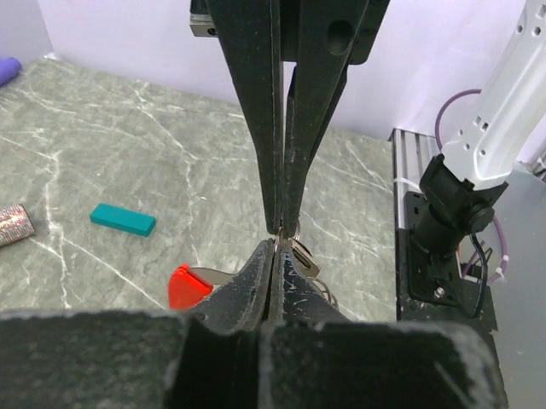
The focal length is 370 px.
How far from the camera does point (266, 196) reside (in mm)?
139

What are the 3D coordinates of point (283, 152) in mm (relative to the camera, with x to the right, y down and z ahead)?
(4, -18, 129)

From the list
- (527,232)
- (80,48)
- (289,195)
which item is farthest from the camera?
(80,48)

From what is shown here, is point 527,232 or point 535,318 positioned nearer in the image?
point 535,318

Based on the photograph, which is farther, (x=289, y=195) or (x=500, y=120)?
(x=500, y=120)

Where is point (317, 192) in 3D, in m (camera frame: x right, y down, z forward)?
(0.070, -0.018, 0.569)

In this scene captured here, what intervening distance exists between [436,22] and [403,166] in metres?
0.24

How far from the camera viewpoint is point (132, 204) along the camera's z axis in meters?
0.51

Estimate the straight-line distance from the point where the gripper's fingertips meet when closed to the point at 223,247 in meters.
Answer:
0.33

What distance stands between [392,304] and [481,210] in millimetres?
152

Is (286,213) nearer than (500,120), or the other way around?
(286,213)

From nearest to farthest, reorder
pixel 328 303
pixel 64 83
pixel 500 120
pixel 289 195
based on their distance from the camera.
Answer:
pixel 328 303, pixel 289 195, pixel 500 120, pixel 64 83

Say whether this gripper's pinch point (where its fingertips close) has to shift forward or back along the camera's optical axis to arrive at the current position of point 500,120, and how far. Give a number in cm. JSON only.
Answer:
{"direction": "forward", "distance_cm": 19.5}

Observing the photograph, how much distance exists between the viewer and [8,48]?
672mm

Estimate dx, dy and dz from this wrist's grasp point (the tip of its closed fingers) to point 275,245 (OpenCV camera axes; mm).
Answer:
(0, -3, -9)

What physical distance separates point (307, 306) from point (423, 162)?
2.114 feet

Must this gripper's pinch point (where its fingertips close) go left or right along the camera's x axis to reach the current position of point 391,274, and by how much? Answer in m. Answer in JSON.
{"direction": "right", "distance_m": 0.154}

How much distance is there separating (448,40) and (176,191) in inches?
19.65

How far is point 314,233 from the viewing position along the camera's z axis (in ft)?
1.68

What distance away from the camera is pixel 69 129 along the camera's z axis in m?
0.60

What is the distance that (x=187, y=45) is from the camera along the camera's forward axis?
0.70 m

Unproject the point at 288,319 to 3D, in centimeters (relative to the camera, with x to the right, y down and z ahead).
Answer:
(0.3, 2.4, 7.6)

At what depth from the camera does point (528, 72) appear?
1.019ft

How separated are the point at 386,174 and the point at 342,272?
233 millimetres

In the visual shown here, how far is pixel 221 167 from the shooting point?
58.0 centimetres

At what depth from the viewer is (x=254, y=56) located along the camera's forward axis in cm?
10.9

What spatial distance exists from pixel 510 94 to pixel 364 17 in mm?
272
